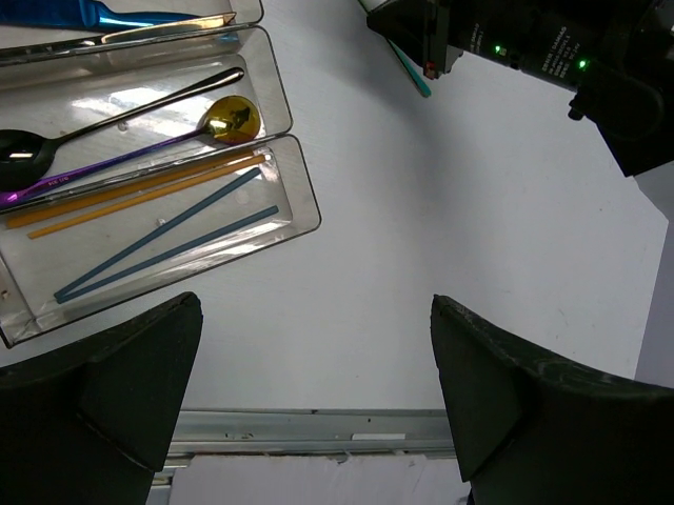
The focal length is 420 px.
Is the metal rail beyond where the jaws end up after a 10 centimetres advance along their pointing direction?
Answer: No
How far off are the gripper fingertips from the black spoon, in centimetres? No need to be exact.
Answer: 25
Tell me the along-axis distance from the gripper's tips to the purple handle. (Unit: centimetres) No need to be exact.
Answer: 18
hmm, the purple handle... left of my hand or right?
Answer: left
